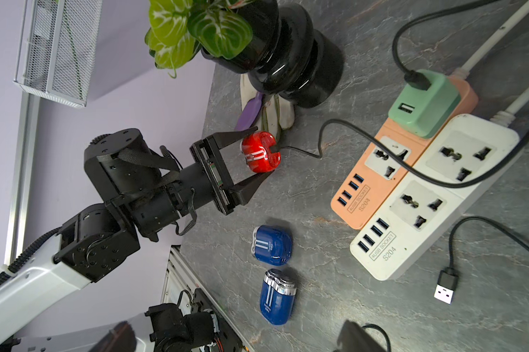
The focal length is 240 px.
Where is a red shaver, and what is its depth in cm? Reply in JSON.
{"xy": [260, 155], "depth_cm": 33.5}
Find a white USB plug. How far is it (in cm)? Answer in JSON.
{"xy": [445, 289], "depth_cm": 22.3}
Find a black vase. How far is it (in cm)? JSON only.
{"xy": [291, 56], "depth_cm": 29.2}
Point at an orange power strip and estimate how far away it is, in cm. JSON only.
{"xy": [372, 171], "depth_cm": 26.2}
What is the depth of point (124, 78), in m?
0.594
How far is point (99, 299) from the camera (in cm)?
71.2
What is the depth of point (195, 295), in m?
0.605
